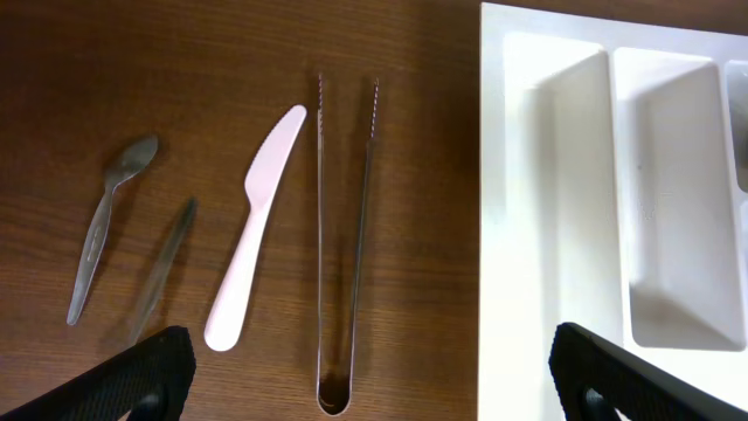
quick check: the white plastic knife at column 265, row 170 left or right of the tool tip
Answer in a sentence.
In the photo, the white plastic knife is found to the left of the gripper.
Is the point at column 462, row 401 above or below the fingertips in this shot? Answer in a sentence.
The point at column 462, row 401 appears below the fingertips in the shot.
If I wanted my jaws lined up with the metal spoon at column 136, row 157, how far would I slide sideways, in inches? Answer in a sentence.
To line the gripper up with the metal spoon at column 136, row 157, it needs to move 6.4 inches left.
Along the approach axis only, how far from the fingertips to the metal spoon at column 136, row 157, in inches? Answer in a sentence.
Projected onto the approach axis, the distance from the fingertips to the metal spoon at column 136, row 157 comes to 6.9 inches.
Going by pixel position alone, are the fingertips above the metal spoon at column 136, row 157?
No.
